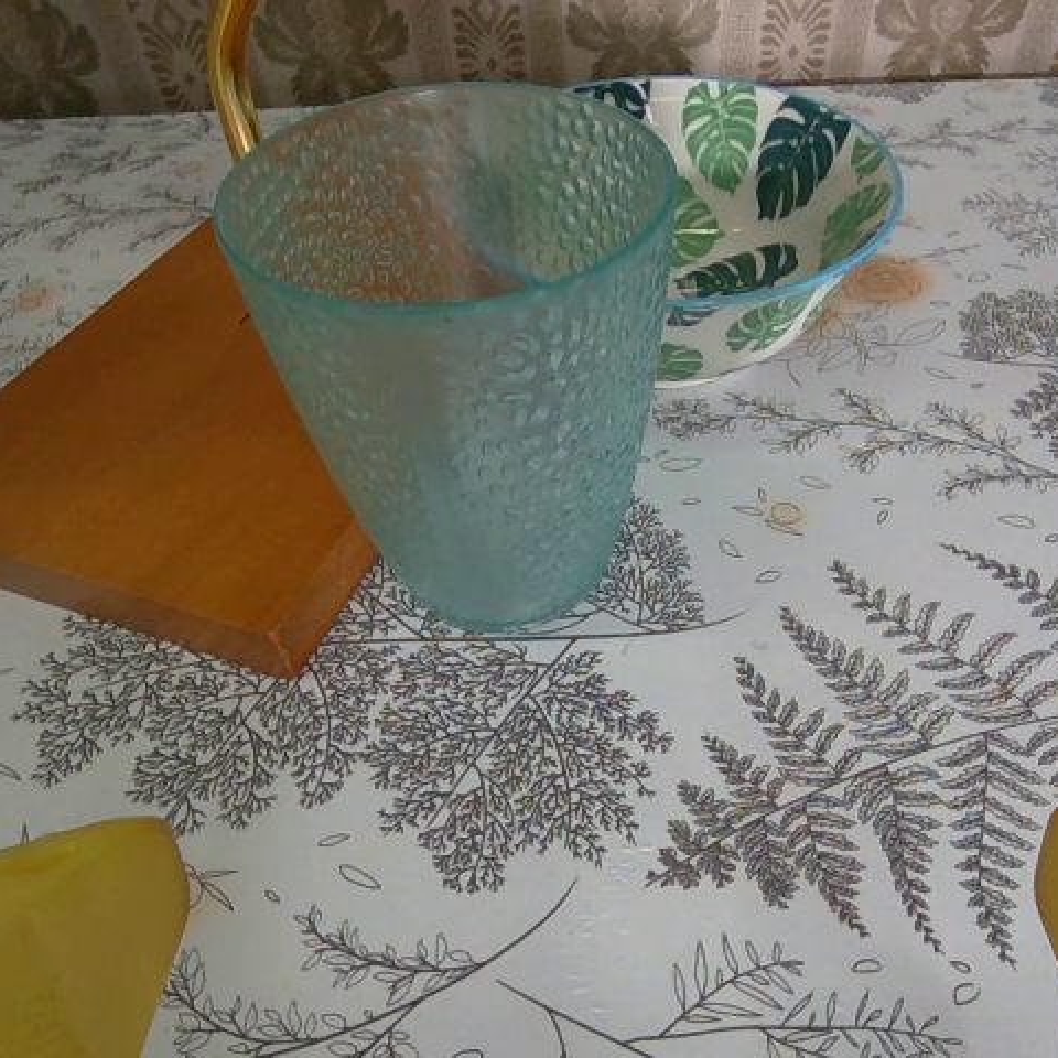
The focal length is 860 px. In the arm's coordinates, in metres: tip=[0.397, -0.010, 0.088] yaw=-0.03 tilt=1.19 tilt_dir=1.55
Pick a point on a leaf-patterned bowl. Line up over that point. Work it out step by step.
Leaf-patterned bowl: at (772, 199)
Spot straight below the gripper: (621, 1027)
Offset right in the picture ≈ 0.054 m
Offset up in the picture ≈ 0.222 m
Picture right, in the arm's axes = (cos(yaw), sin(yaw)) = (cos(-0.03), sin(-0.03)) = (1.000, -0.030)
Picture up, in the arm's axes = (-sin(yaw), cos(yaw)) = (0.030, 1.000)
Move = offset right × picture right + offset up × picture up = 0.054 × (1.000, -0.030) + 0.222 × (0.030, 1.000) = (0.061, 0.220) m
Goal = tip + move = (0.397, -0.010) + (0.061, 0.220) = (0.458, 0.210) m
Distance to move = √(0.061² + 0.220²) = 0.228 m
Already lined up (within 0.02 m)? 0.228 ≥ 0.02, so no
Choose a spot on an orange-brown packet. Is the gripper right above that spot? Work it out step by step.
Orange-brown packet: at (135, 463)
Spot straight below the gripper: (621, 1027)
Offset right in the picture ≈ -0.118 m
Offset up in the picture ≈ 0.123 m
Picture right, in the arm's axes = (cos(yaw), sin(yaw)) = (cos(-0.03), sin(-0.03)) = (1.000, -0.030)
Picture up, in the arm's axes = (-sin(yaw), cos(yaw)) = (0.030, 1.000)
Move = offset right × picture right + offset up × picture up = -0.118 × (1.000, -0.030) + 0.123 × (0.030, 1.000) = (-0.114, 0.127) m
Goal = tip + move = (0.397, -0.010) + (-0.114, 0.127) = (0.283, 0.117) m
Distance to move = √((-0.114)² + 0.127²) = 0.171 m
Lined up (within 0.02 m)? 0.171 ≥ 0.02, so no
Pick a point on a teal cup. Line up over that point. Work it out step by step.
Teal cup: at (452, 331)
Spot straight below the gripper: (621, 1027)
Offset right in the picture ≈ -0.021 m
Offset up in the picture ≈ 0.067 m
Picture right, in the arm's axes = (cos(yaw), sin(yaw)) = (cos(-0.03), sin(-0.03)) = (1.000, -0.030)
Picture up, in the arm's axes = (-sin(yaw), cos(yaw)) = (0.030, 1.000)
Move = offset right × picture right + offset up × picture up = -0.021 × (1.000, -0.030) + 0.067 × (0.030, 1.000) = (-0.019, 0.068) m
Goal = tip + move = (0.397, -0.010) + (-0.019, 0.068) = (0.378, 0.058) m
Distance to move = √((-0.019)² + 0.068²) = 0.071 m
Already lined up (within 0.02 m)? 0.071 ≥ 0.02, so no
